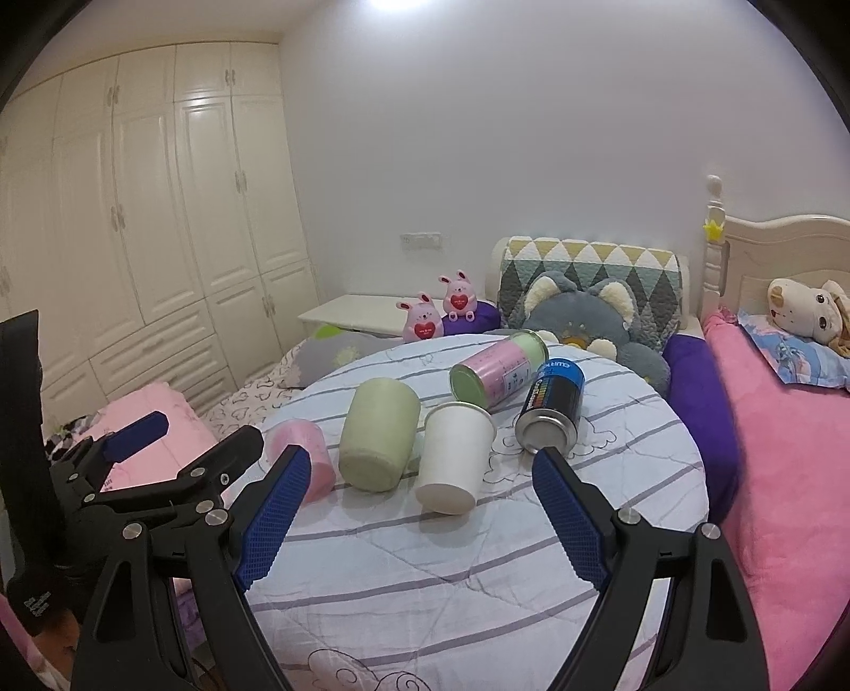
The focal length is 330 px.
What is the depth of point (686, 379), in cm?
58.2
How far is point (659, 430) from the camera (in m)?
0.300
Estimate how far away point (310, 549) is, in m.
0.243
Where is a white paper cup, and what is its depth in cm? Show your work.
Position in the image: (455, 455)
Edges: (422, 453), (488, 463)
Apparent span = sqrt((488 - 422)**2 + (463 - 453)**2) = 67 px
True span ~ 5.8 cm
Depth = focal length * true span / apparent span = 330 * 5.8 / 67 = 28.6 cm
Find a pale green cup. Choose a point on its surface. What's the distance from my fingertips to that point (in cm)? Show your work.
Where the fingertips would meet: pixel (422, 454), depth ~ 12.9 cm
Pale green cup: pixel (377, 434), depth ~ 29.5 cm
Ahead = object depth - fingertip depth = 29.5 - 12.9 = 16.6 cm
Right of the fingertips ~ -3.9 cm
Down from the fingertips ~ 2.8 cm
Distance = sqrt(ahead**2 + right**2 + down**2) = sqrt(16.6**2 + (-3.9)**2 + 2.8**2) = 17.3 cm
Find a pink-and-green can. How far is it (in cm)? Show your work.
Position in the image: (500, 370)
Edges: (487, 348), (513, 394)
Apparent span = sqrt((513 - 487)**2 + (394 - 348)**2) = 53 px
True span ~ 6.5 cm
Depth = focal length * true span / apparent span = 330 * 6.5 / 53 = 40.5 cm
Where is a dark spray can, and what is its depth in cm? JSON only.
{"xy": [553, 407], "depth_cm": 28.9}
